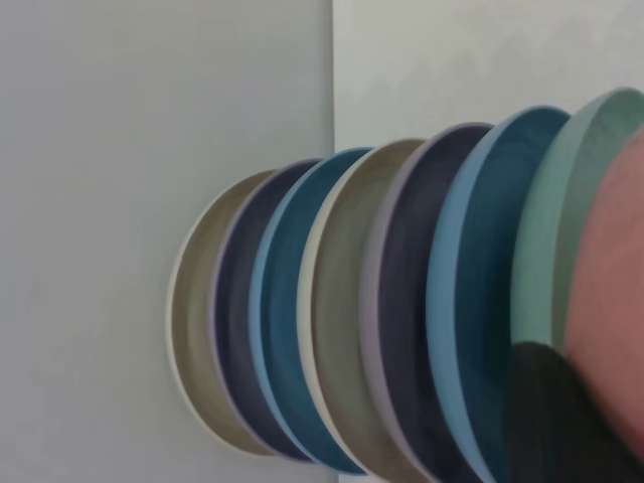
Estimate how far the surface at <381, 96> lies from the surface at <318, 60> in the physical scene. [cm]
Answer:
They're about 9.3 centimetres apart.
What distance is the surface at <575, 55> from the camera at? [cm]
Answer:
The camera is 40.3 centimetres from the surface at <575, 55>.
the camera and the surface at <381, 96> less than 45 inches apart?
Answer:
yes
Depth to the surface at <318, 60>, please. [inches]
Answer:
The camera is 23.2 inches from the surface at <318, 60>.
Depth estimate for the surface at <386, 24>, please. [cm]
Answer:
Maybe 52.5 centimetres.
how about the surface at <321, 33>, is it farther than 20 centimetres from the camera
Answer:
yes
